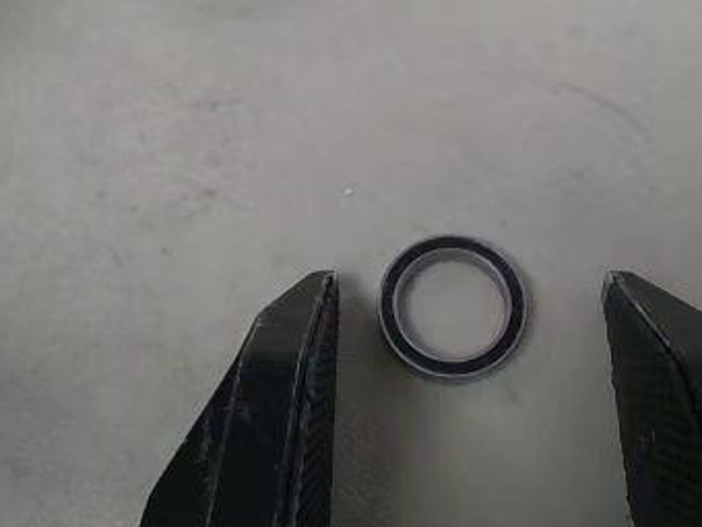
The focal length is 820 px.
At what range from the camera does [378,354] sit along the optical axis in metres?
0.11

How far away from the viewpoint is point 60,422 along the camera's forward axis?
10.0 centimetres

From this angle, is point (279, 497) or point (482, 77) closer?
point (279, 497)

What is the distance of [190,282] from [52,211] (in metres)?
0.02

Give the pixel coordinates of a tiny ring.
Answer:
(453, 306)

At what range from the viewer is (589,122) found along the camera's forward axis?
0.394 ft

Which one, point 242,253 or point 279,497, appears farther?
point 242,253

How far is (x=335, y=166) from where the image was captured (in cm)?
11.6

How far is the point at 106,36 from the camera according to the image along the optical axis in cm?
12.4

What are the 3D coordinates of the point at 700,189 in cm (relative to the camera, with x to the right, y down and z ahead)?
(5.1, -1.1, 11.6)

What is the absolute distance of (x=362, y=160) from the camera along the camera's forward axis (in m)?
0.12

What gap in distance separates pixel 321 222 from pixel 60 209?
0.117ft

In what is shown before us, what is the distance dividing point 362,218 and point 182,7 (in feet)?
0.15

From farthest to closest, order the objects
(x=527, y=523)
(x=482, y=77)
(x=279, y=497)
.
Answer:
1. (x=482, y=77)
2. (x=527, y=523)
3. (x=279, y=497)

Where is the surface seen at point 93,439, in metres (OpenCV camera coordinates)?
(-0.030, 0.020, 0.099)

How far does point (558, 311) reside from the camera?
10.8cm

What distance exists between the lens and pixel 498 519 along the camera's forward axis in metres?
0.10
